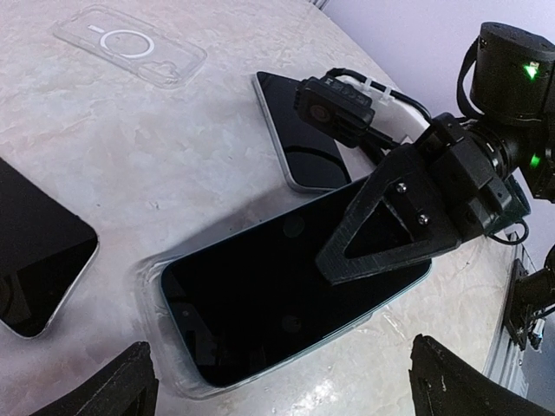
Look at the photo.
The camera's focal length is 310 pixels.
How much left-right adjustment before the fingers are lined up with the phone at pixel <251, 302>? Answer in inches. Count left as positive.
+0.6

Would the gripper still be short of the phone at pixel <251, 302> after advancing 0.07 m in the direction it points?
no

